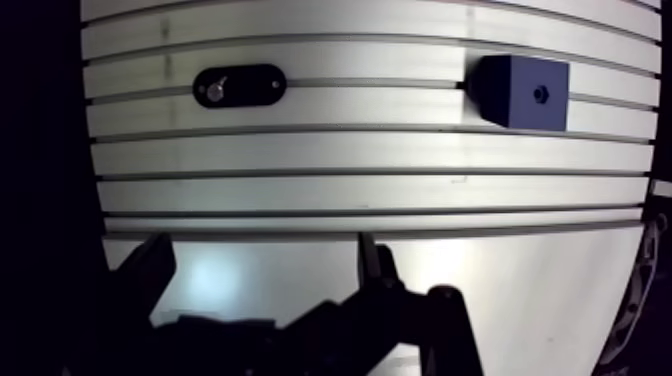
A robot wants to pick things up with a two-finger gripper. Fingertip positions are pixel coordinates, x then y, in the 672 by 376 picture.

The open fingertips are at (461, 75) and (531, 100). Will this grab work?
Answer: No

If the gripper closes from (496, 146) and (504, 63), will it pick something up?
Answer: No

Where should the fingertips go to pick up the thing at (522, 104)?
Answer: [[516, 131], [520, 49]]

